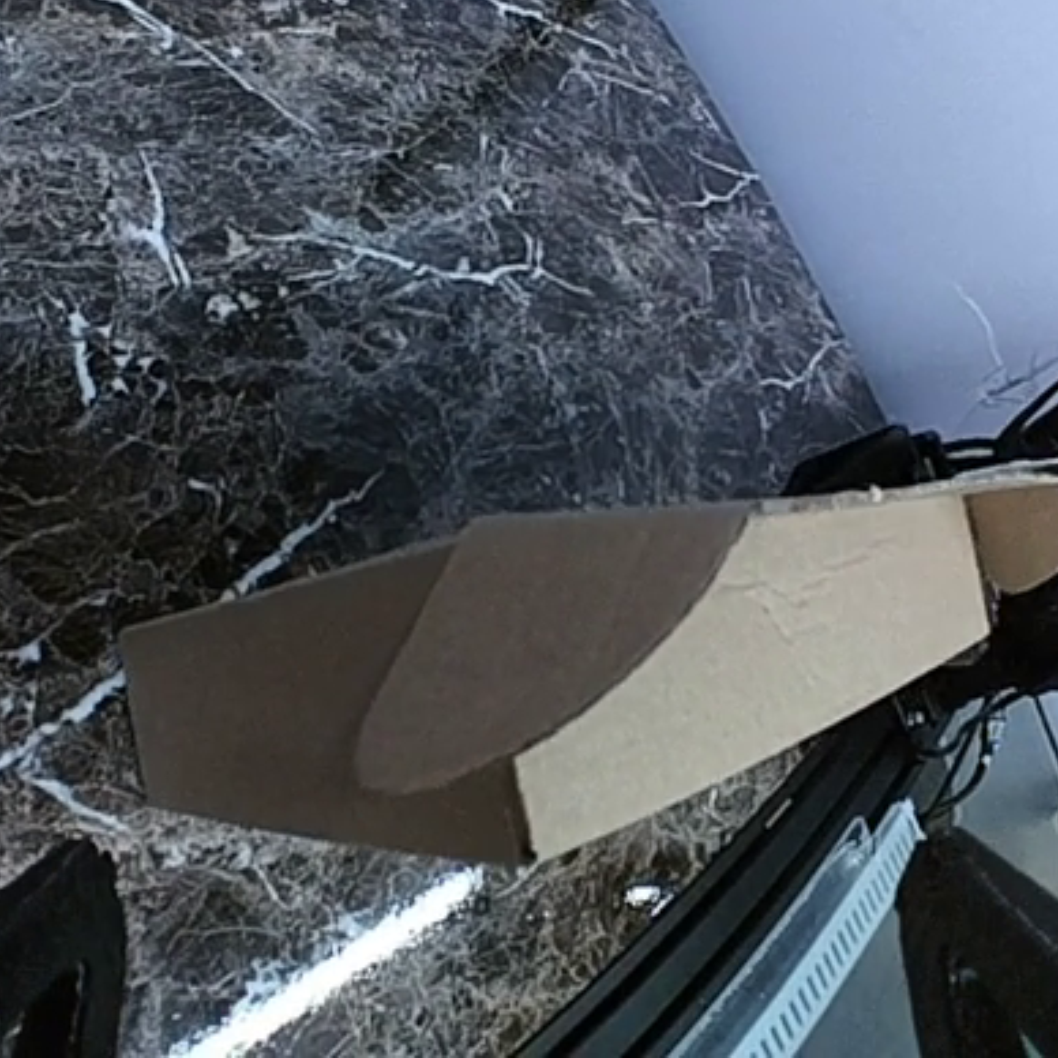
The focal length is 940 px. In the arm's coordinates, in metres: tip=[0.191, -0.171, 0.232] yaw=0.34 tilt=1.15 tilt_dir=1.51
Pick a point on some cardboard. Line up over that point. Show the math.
Cardboard: at (511, 688)
Where the gripper would land: (39, 897)
Error right in the image ≈ 0.035 m
Error up in the image ≈ 0.042 m
Image right, in the arm's axes = (cos(yaw), sin(yaw)) = (cos(0.34), sin(0.34)) = (0.943, 0.333)
Image up, in the arm's axes = (-sin(yaw), cos(yaw)) = (-0.333, 0.943)
Move = error right × image right + error up × image up = 0.035 × (0.943, 0.333) + 0.042 × (-0.333, 0.943) = (0.019, 0.051) m
New position = tip + move = (0.191, -0.171) + (0.019, 0.051) = (0.210, -0.120) m
Length of the move = √(0.019² + 0.051²) = 0.054 m
Lined up before the move (within 0.02 m)? 0.054 ≥ 0.02, so no
